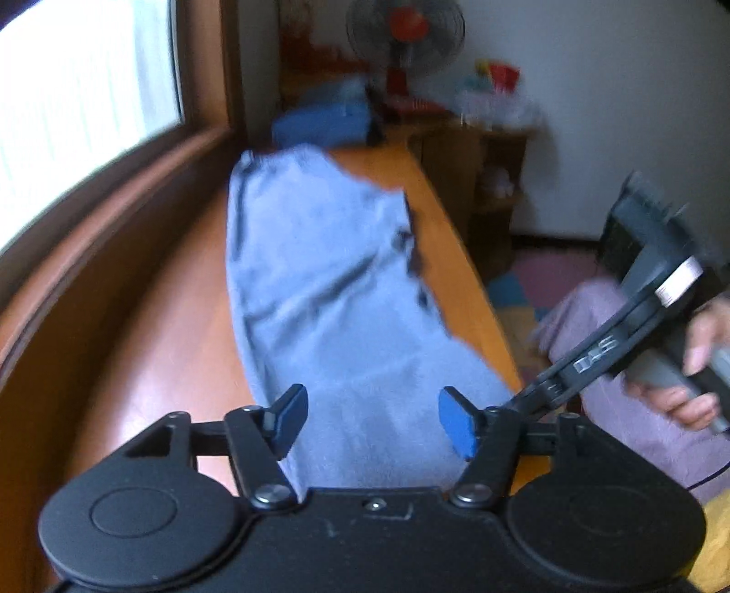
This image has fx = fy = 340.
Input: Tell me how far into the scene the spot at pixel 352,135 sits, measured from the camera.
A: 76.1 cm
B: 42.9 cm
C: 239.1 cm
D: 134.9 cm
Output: A: 76.1 cm
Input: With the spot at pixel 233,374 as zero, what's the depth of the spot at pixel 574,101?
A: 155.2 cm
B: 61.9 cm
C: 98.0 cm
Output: C: 98.0 cm
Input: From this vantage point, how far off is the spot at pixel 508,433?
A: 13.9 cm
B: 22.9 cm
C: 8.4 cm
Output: C: 8.4 cm
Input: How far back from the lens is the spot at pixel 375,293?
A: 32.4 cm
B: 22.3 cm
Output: A: 32.4 cm
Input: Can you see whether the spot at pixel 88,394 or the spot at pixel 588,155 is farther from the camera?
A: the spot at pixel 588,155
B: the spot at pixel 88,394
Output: A: the spot at pixel 588,155
